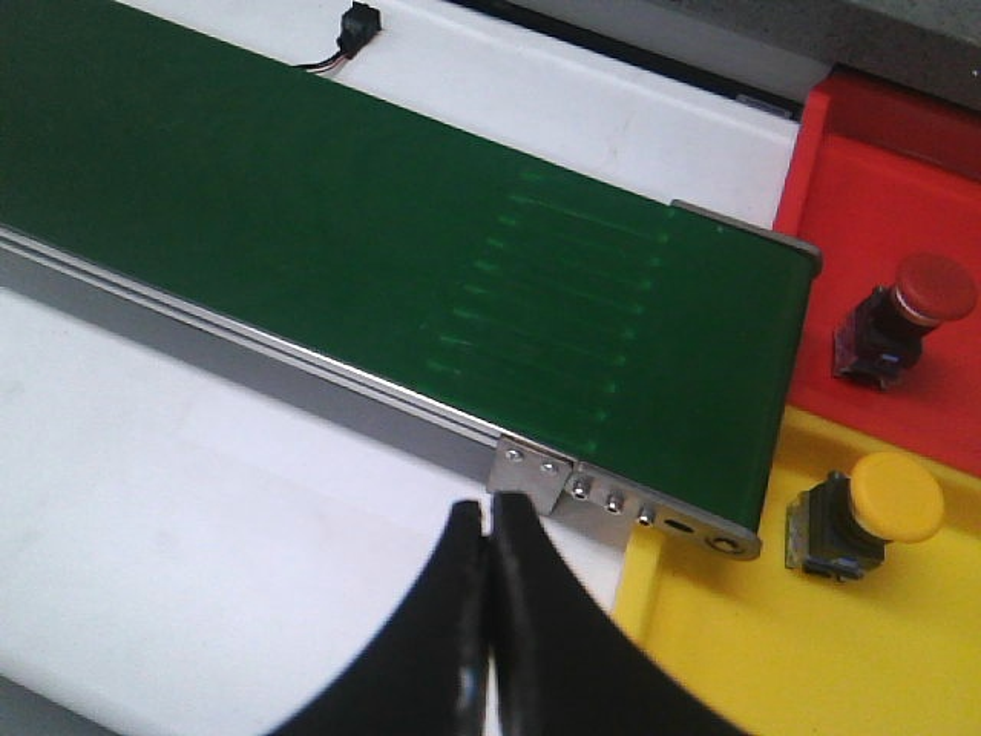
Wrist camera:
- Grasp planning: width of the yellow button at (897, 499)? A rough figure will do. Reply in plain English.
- The physical width of the yellow button at (897, 499) comes out to 4 cm.
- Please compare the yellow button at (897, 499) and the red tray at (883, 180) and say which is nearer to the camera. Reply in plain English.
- When the yellow button at (897, 499) and the red tray at (883, 180) are compared by distance to the camera, the closer is the yellow button.
